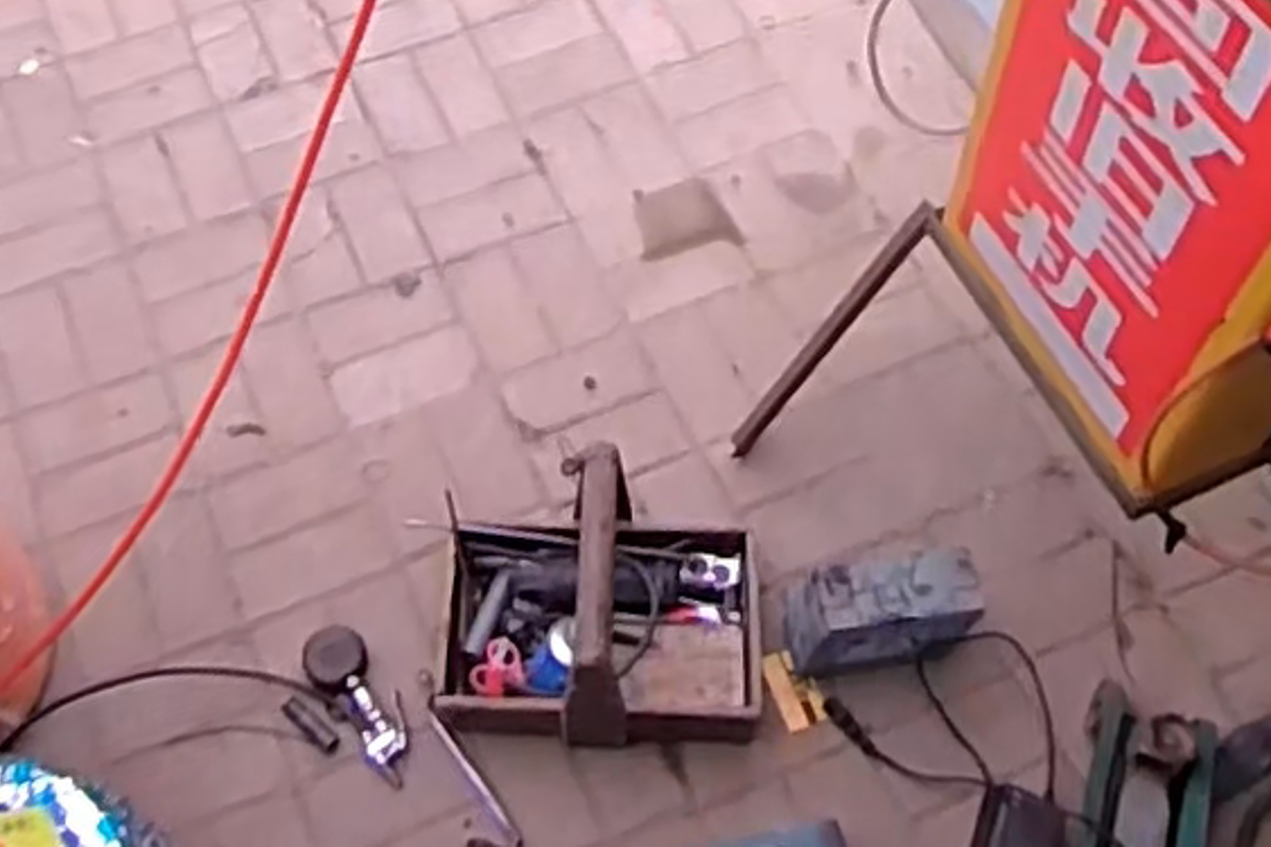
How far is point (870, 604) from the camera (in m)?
1.442
